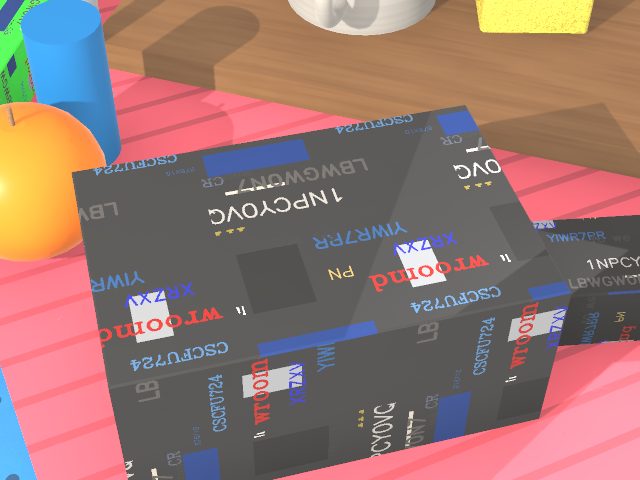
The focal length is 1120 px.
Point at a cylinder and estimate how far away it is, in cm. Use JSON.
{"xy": [73, 66], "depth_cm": 54.2}
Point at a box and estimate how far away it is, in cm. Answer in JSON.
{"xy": [316, 298], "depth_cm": 42.1}
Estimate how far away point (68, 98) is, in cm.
55.5
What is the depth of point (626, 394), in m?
0.495
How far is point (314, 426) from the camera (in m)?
0.443
